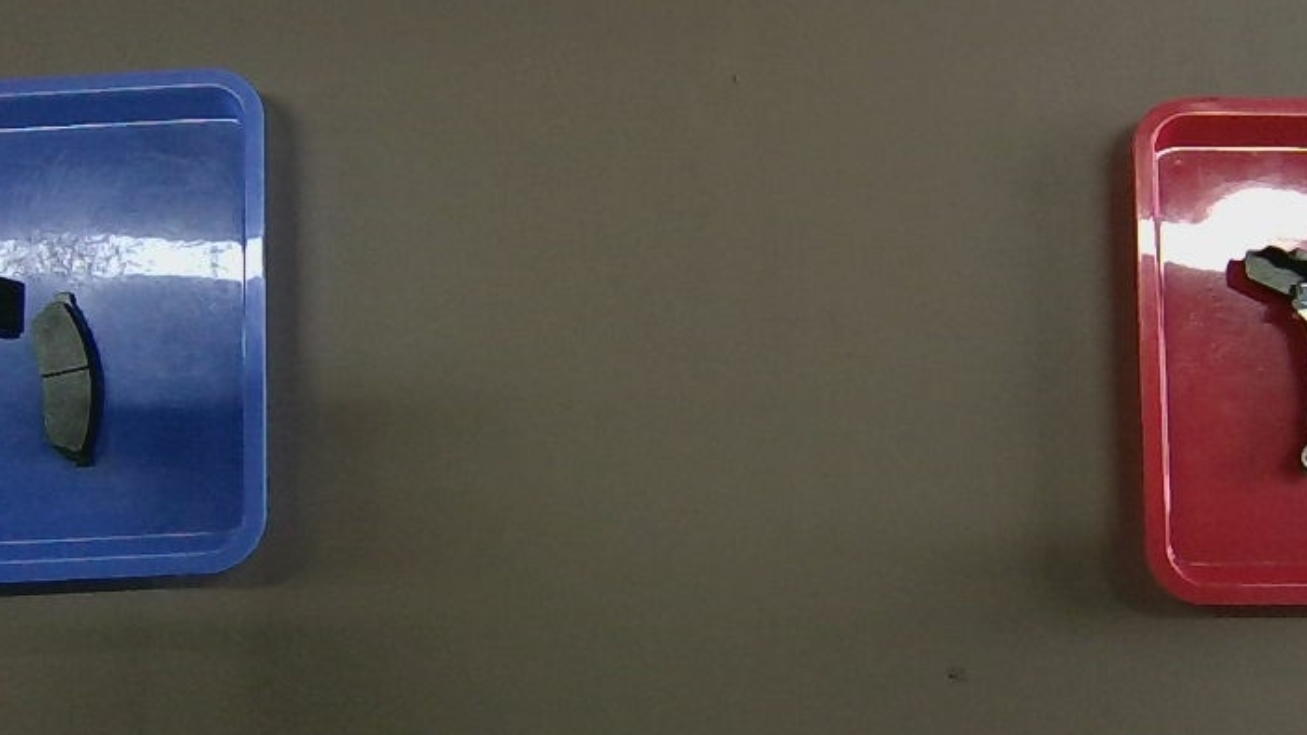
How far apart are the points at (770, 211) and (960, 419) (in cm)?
19.1
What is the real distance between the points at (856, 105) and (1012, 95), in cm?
10.8
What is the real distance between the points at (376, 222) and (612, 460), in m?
0.232
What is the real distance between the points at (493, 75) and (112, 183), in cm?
27.1
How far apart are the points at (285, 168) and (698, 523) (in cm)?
37.1
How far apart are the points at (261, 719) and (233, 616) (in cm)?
6.9
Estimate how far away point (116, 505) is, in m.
0.843
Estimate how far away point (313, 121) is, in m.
0.880
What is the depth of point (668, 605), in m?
0.840
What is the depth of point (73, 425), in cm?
83.8
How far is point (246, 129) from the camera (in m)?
0.857
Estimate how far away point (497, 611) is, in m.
0.839
